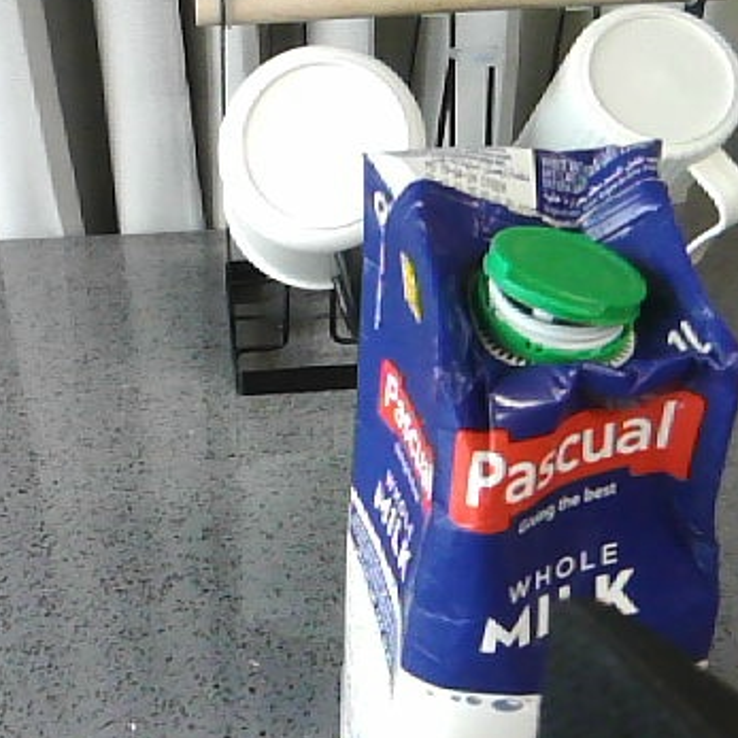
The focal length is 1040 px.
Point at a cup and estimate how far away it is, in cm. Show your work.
Location: (645, 73)
Edges: (569, 55), (733, 162)
Size in the image = √((733 - 569)² + (162 - 55)²) = 196 px
Physical size ≈ 8.2 cm
Depth = focal length × physical size / size in the image = 1040 × 8.2 / 196 = 43.5 cm
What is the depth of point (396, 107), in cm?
42.6
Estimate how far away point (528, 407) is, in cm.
18.7
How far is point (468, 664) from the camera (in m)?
0.213
